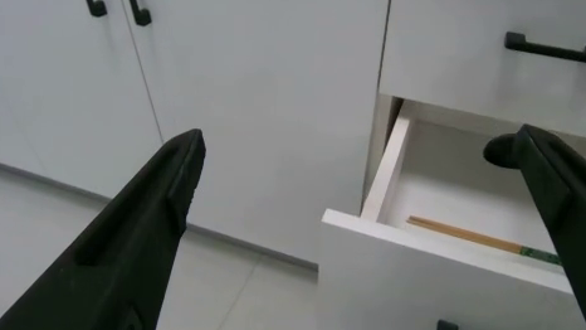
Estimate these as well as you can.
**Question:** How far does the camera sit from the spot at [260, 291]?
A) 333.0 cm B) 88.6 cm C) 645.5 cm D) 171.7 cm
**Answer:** B) 88.6 cm

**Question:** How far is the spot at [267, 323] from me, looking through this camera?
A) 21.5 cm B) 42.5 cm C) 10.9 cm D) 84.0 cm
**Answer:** D) 84.0 cm

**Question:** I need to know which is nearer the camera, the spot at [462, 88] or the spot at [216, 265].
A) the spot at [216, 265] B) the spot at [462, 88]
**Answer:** B) the spot at [462, 88]

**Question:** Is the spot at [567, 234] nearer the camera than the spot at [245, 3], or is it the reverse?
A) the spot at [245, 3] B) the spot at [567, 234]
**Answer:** B) the spot at [567, 234]

